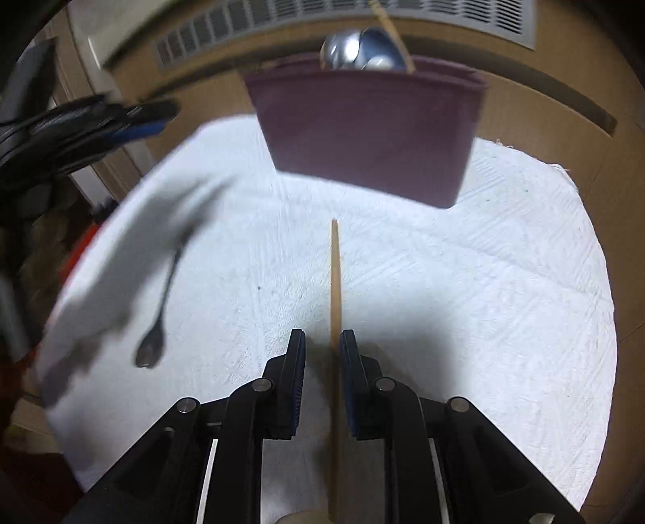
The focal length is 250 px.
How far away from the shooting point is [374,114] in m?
0.137

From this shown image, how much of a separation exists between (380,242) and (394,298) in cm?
4.4

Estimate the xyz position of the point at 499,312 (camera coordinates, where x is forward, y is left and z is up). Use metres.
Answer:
(0.124, -0.111, -0.024)

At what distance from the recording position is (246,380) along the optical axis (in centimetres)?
12.8

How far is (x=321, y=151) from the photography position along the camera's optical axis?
0.186m

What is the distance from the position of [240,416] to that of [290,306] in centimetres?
9.0

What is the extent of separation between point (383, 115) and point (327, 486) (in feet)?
0.714

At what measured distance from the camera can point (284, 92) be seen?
0.148 meters

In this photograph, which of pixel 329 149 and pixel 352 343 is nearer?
pixel 352 343

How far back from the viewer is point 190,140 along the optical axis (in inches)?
13.74

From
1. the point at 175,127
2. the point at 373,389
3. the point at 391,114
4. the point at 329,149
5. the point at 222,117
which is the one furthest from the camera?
the point at 175,127

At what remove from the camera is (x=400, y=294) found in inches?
5.65

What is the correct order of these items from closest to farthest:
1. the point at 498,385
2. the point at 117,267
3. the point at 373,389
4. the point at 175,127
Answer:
the point at 373,389
the point at 498,385
the point at 117,267
the point at 175,127

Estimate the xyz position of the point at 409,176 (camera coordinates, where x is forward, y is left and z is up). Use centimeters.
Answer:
(16.6, -6.5, 7.2)

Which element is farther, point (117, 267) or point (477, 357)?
point (117, 267)

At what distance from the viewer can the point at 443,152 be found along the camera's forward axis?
0.445 ft

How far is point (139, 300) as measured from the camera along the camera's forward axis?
173 mm

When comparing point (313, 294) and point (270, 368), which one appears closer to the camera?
point (270, 368)

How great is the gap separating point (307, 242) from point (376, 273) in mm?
55

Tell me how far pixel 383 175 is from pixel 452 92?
8.8 cm

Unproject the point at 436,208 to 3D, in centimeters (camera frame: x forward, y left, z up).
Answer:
(17.7, -9.1, 5.1)

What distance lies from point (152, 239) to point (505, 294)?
311 millimetres

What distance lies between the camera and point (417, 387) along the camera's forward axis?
4.45 inches
